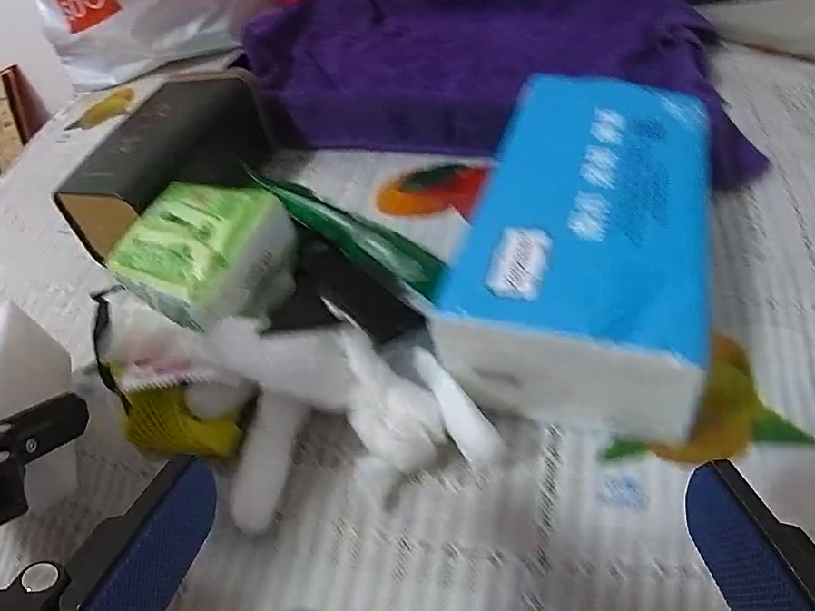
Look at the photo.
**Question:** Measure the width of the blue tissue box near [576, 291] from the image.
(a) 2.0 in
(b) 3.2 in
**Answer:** (b)

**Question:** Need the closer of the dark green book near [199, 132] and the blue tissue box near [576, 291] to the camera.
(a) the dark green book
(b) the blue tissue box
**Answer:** (b)

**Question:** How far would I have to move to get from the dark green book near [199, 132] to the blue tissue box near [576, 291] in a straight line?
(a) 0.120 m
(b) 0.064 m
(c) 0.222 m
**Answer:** (c)

